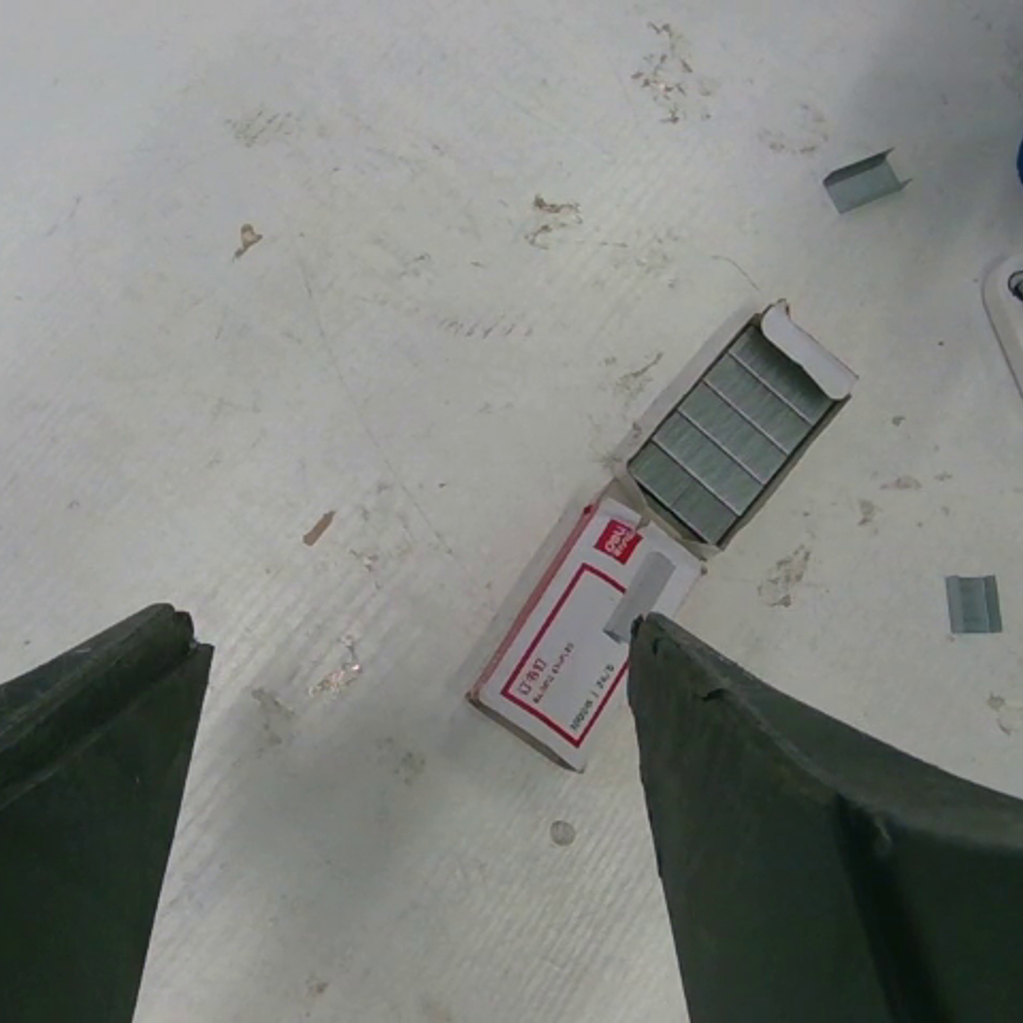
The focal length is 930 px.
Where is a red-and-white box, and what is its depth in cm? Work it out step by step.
Pixel: (555, 676)
Endpoints: (522, 736), (651, 525)
Span in the image = √((651 − 522)² + (736 − 525)²) = 247 px
Real span ≈ 6.7 cm
Depth = focal length × real span / span in the image = 930 × 6.7 / 247 = 25.2 cm
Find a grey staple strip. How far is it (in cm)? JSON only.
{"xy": [975, 616], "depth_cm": 28.2}
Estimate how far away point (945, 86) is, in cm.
31.8
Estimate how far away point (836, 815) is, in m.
0.071
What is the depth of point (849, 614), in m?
0.278
